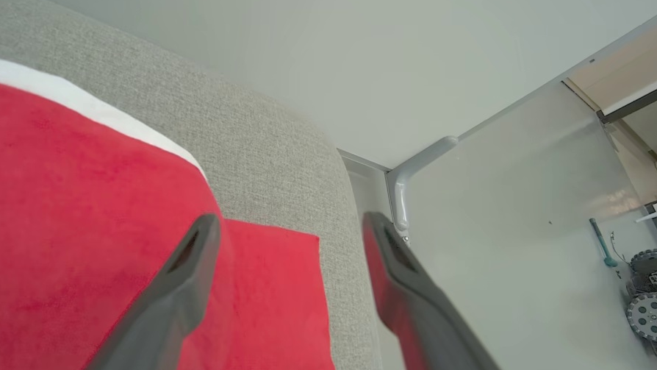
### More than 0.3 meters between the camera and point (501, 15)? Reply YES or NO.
YES

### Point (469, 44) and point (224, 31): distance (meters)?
0.381 meters or so.

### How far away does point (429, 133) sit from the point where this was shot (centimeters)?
Roughly 78.1 centimeters from the viewpoint.

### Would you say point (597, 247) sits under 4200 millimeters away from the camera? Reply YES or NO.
YES

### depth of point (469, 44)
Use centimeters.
That's 60.7 centimeters.

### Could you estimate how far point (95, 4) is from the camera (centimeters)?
Close to 45.9 centimeters.

